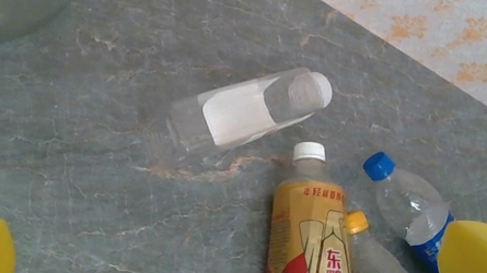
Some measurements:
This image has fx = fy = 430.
Is the blue-capped bottle at <408, 205> the wrong answer to 'which is more to the right in this image, the blue-capped bottle at <408, 205> or the gold-and-red bottle at <313, 257>?' -> no
To find the blue-capped bottle at <408, 205> in a copy of this photo flipped top-to-bottom, should you look on the right or left? -> right
